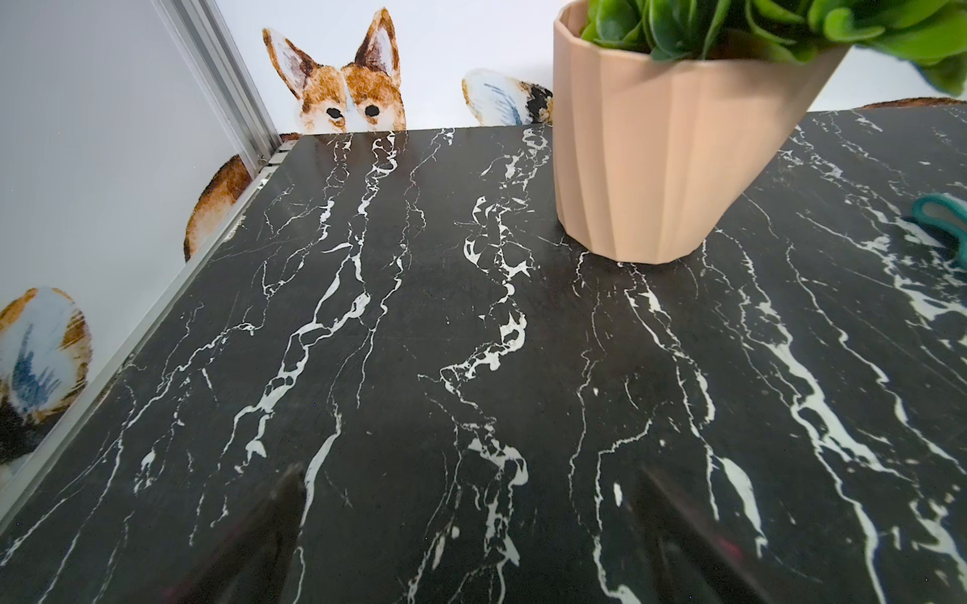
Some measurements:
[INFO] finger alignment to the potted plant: 8.8 cm right / 9.8 cm up.
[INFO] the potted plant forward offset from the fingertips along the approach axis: 9.5 cm.
